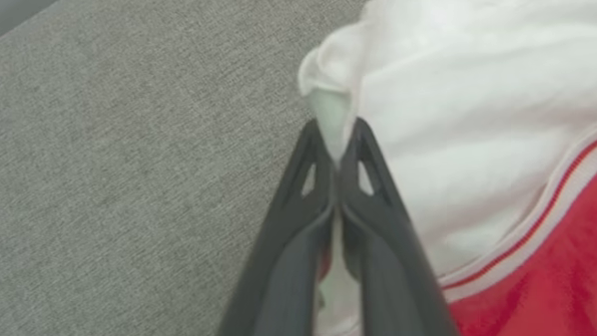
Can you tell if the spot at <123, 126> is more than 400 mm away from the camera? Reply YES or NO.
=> NO
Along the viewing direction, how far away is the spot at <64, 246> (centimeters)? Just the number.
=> 20.3
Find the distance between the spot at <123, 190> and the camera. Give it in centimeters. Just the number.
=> 20.4
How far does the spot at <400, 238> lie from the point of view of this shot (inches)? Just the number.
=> 3.0
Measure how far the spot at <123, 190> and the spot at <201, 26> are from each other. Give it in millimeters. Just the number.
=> 79
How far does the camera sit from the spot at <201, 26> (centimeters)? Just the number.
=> 21.9
